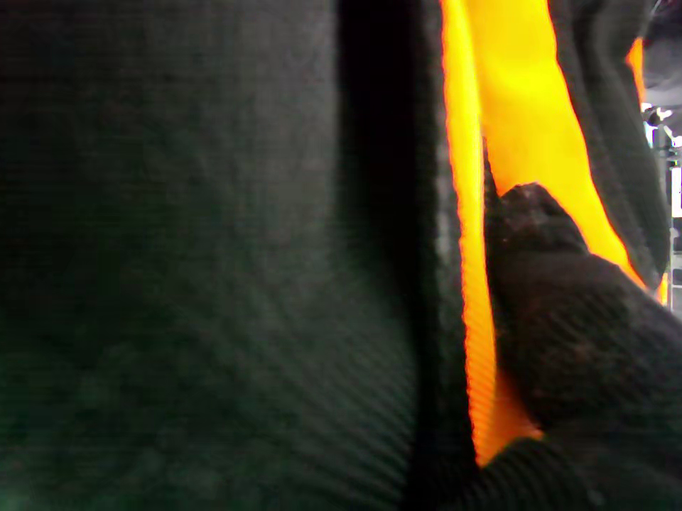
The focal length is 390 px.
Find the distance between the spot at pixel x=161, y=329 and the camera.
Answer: Roughly 7 cm.
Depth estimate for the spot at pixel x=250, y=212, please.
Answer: Roughly 7 cm.
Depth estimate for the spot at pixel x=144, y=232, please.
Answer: Roughly 7 cm.
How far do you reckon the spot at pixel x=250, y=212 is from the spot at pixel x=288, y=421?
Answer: Roughly 4 cm.
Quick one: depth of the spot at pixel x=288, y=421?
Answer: Roughly 7 cm.
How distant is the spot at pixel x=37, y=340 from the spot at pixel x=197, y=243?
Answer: Roughly 3 cm.
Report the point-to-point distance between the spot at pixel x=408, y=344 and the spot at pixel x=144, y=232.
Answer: Roughly 6 cm.
